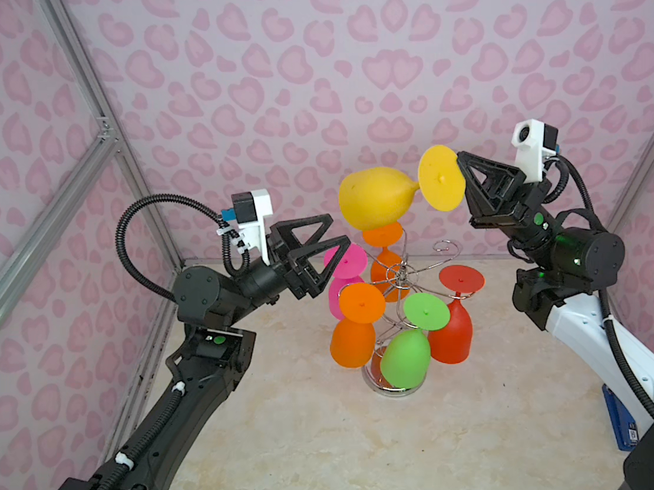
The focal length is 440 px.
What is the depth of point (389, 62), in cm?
87.8
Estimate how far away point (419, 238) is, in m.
1.219
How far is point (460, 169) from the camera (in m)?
0.524
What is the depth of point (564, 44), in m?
0.854
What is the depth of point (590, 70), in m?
0.887
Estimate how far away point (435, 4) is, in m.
0.803
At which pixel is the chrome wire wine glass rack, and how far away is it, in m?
(399, 279), 0.760 m
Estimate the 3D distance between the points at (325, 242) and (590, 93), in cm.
72.3
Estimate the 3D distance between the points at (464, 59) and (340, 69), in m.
0.248
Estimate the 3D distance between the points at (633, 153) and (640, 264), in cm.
26.9
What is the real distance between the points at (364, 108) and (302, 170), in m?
0.210
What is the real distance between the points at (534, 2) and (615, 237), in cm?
55.5
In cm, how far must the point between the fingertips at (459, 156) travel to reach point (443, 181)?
3.8
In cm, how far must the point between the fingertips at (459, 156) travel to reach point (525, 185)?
9.1
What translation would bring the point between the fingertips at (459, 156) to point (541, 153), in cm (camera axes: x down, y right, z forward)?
-1.2, 10.7, 2.5
